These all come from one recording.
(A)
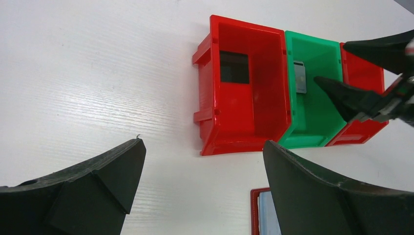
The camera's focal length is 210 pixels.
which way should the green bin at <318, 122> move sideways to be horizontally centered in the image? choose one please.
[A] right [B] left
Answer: [B] left
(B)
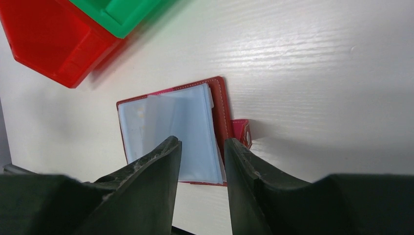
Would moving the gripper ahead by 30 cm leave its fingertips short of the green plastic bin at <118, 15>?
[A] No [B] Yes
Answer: [A] No
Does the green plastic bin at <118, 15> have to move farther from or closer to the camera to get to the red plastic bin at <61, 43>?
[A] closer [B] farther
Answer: [B] farther
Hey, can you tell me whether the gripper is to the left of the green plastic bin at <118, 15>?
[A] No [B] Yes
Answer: [A] No
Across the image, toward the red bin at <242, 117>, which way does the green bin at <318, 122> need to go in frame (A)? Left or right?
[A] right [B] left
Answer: [B] left
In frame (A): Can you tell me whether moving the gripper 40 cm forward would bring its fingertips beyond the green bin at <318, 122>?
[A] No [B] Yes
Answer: [B] Yes
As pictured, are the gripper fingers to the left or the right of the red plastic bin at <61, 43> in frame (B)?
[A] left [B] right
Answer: [B] right
